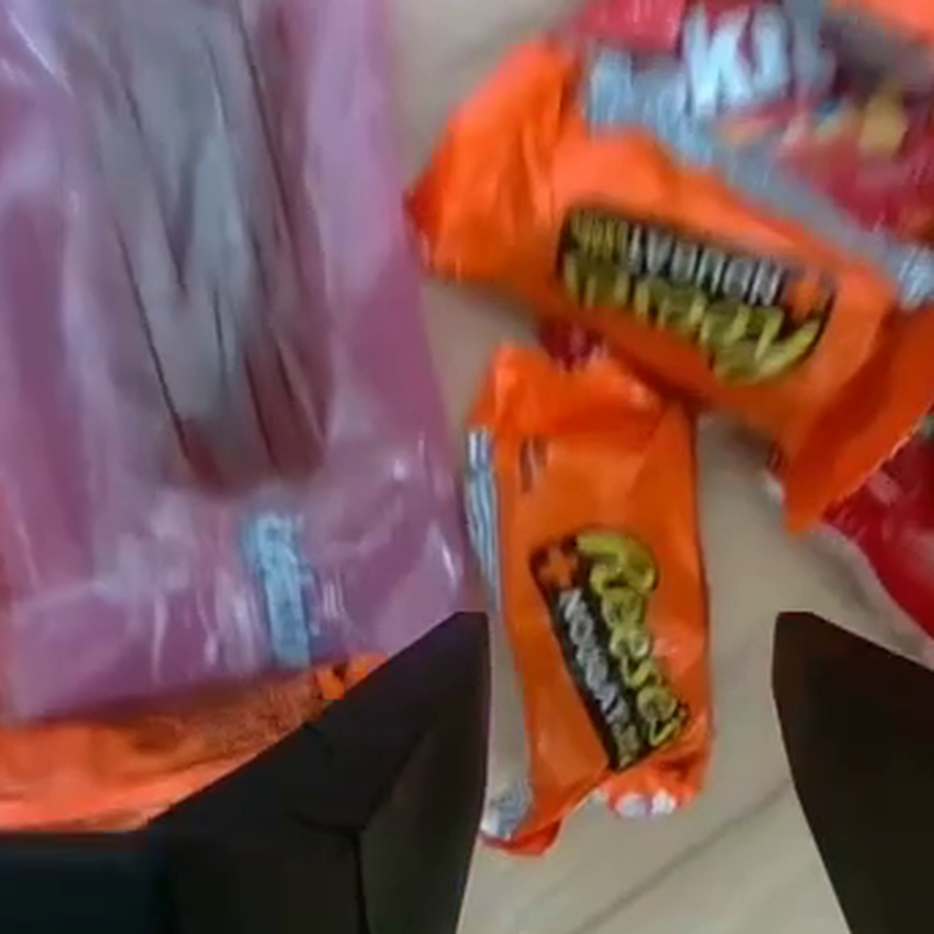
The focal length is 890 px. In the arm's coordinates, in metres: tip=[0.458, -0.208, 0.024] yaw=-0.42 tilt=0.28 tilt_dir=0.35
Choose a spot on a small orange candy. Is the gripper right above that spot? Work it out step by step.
Small orange candy: at (596, 615)
Spot straight below the gripper: (616, 637)
Offset right in the picture ≈ -0.003 m
Offset up in the picture ≈ 0.003 m
Picture right, in the arm's axes = (cos(yaw), sin(yaw)) = (cos(-0.42), sin(-0.42)) = (0.913, -0.408)
Picture up, in the arm's axes = (-sin(yaw), cos(yaw)) = (0.408, 0.913)
Move = offset right × picture right + offset up × picture up = -0.003 × (0.913, -0.408) + 0.003 × (0.408, 0.913) = (-0.002, 0.004) m
New position = tip + move = (0.458, -0.208) + (-0.002, 0.004) = (0.456, -0.204) m
Distance to move = √((-0.002)² + 0.004²) = 0.004 m
Lined up (within 0.02 m)? 0.004 < 0.02, so yes
